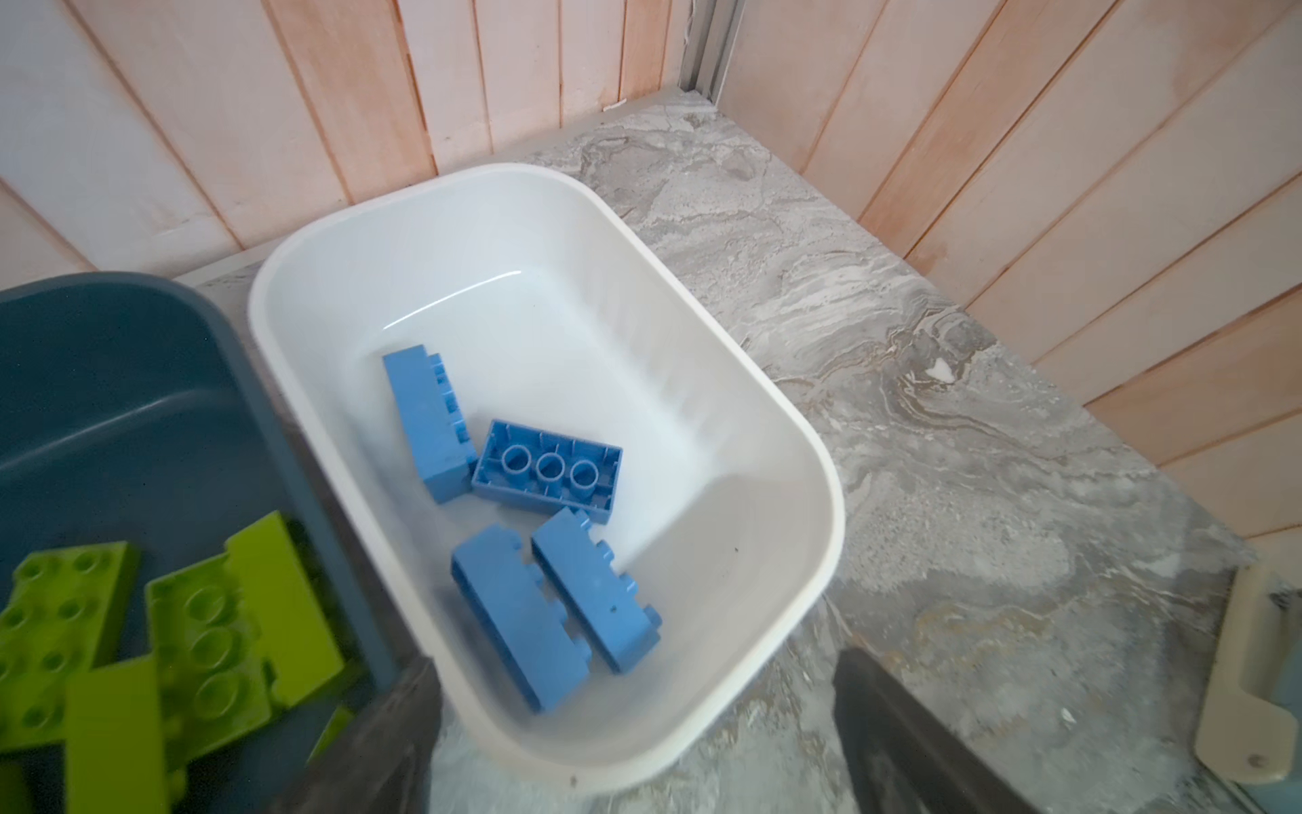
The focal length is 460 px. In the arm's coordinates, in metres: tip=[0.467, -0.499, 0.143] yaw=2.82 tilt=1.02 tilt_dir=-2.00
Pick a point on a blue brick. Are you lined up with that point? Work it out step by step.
Blue brick: at (544, 659)
Going straight down, the gripper lands at: (596, 693)
Gap right in the picture ~ -0.021 m
Gap up in the picture ~ 0.009 m
Picture right, in the arm's axes = (cos(yaw), sin(yaw)) = (cos(2.82), sin(2.82)) = (-0.949, 0.316)
Picture up, in the arm's axes = (-sin(yaw), cos(yaw)) = (-0.316, -0.949)
Move = gap right * picture right + gap up * picture up = -0.021 * (-0.949, 0.316) + 0.009 * (-0.316, -0.949) = (0.017, -0.015) m
Goal = tip + move = (0.467, -0.499) + (0.017, -0.015) = (0.484, -0.514) m
Length of the move = sqrt(0.017**2 + (-0.015)**2) = 0.023 m
Lined up (within 0.02 m)? 0.023 >= 0.02, so no
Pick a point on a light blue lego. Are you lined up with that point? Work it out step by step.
Light blue lego: at (621, 625)
Going straight down, the gripper lands at: (596, 693)
Gap right in the picture ~ 0.006 m
Gap up in the picture ~ 0.020 m
Picture right, in the arm's axes = (cos(yaw), sin(yaw)) = (cos(2.82), sin(2.82)) = (-0.949, 0.316)
Picture up, in the arm's axes = (-sin(yaw), cos(yaw)) = (-0.316, -0.949)
Move = gap right * picture right + gap up * picture up = 0.006 * (-0.949, 0.316) + 0.020 * (-0.316, -0.949) = (-0.012, -0.017) m
Goal = tip + move = (0.467, -0.499) + (-0.012, -0.017) = (0.455, -0.516) m
Length of the move = sqrt((-0.012)**2 + (-0.017)**2) = 0.021 m
Lined up (within 0.02 m)? 0.021 >= 0.02, so no
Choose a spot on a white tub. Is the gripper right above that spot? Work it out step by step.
White tub: at (490, 264)
Going straight down, the gripper lands at: (596, 693)
Gap right in the picture ~ -0.071 m
Gap up in the picture ~ 0.200 m
Picture right, in the arm's axes = (cos(yaw), sin(yaw)) = (cos(2.82), sin(2.82)) = (-0.949, 0.316)
Picture up, in the arm's axes = (-sin(yaw), cos(yaw)) = (-0.316, -0.949)
Move = gap right * picture right + gap up * picture up = -0.071 * (-0.949, 0.316) + 0.200 * (-0.316, -0.949) = (0.004, -0.212) m
Goal = tip + move = (0.467, -0.499) + (0.004, -0.212) = (0.471, -0.711) m
Length of the move = sqrt(0.004**2 + (-0.212)**2) = 0.212 m
Lined up (within 0.02 m)? 0.212 >= 0.02, so no
